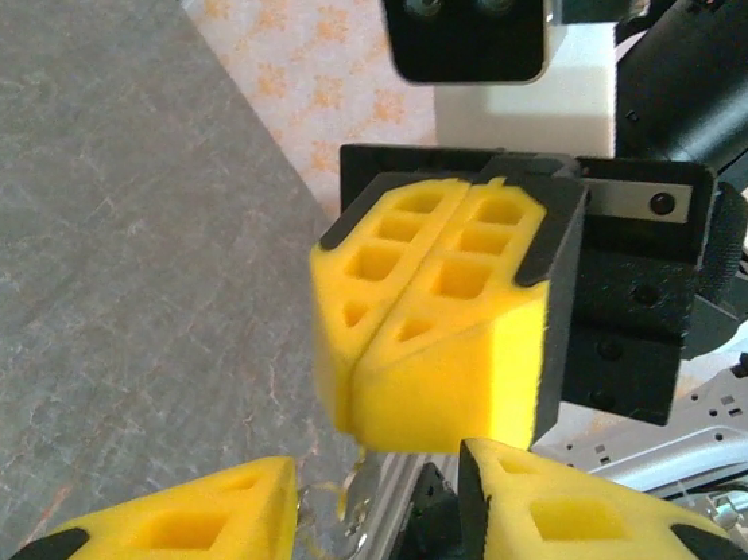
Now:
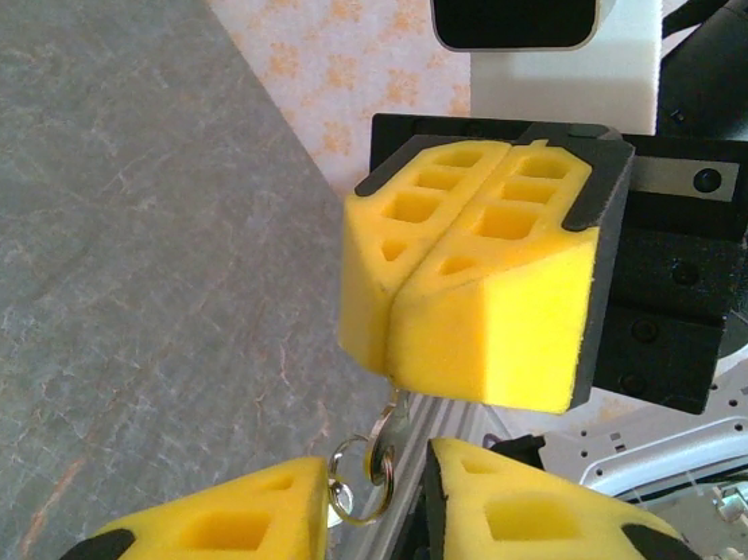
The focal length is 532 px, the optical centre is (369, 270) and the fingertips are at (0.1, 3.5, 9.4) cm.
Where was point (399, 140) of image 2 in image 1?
[367, 176]
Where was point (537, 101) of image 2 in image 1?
[500, 127]
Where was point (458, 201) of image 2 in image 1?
[417, 253]
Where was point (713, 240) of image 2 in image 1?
[670, 262]
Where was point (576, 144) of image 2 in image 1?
[531, 183]
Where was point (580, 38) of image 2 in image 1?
[532, 73]
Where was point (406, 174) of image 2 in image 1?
[368, 222]
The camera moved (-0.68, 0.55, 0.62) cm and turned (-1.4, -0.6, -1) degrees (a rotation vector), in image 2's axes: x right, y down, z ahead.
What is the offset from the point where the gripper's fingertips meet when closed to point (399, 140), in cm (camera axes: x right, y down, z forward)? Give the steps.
Match in image 1: (367, 176)
Lens distortion: small
With the camera's turn undone = (367, 176) rotated by (1.4, 0.6, 1) degrees = (374, 163)
Parallax in x = 374 - 399 = -25 px
Pixels from centre = 374 - 369 = 5 px
Depth = (focal length · move right - pixels from centre · move ahead) / parallax = (532 · (-0.68) - 5 · 0.62) / (-25) = (-361.76 - 3.1) / (-25) = -364.86 / (-25) = 14.6 cm
Right of the camera = (x - centre x) · depth / focal length = (399 - 369) · 14.6 / 532 = 0.8 cm
Down from the camera = (y - centre y) · depth / focal length = (140 - 270) · 14.6 / 532 = -3.6 cm
Offset = (right, down, depth) - fingertips = (0.8, -3.6, 14.6) - (0.1, 3.5, 9.4) = (0.7, -7.1, 5.2) cm
Between the fingers? no
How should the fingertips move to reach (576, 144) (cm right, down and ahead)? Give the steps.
Match in image 1: (531, 183)
Lens distortion: small
With the camera's turn undone = (531, 183) rotated by (1.4, 0.6, 1) degrees = (539, 172)
Parallax in x = 539 - 576 = -37 px
Pixels from centre = 539 - 369 = 170 px
Depth = (focal length · move right - pixels from centre · move ahead) / parallax = (532 · (-0.68) - 170 · 0.62) / (-37) = (-361.76 - 105.4) / (-37) = -467.16 / (-37) = 12.6 cm
Right of the camera = (x - centre x) · depth / focal length = (576 - 369) · 12.6 / 532 = 4.9 cm
Down from the camera = (y - centre y) · depth / focal length = (144 - 270) · 12.6 / 532 = -3.0 cm
Offset = (right, down, depth) - fingertips = (4.9, -3.0, 12.6) - (0.1, 3.5, 9.4) = (4.8, -6.5, 3.2) cm
Between the fingers? no
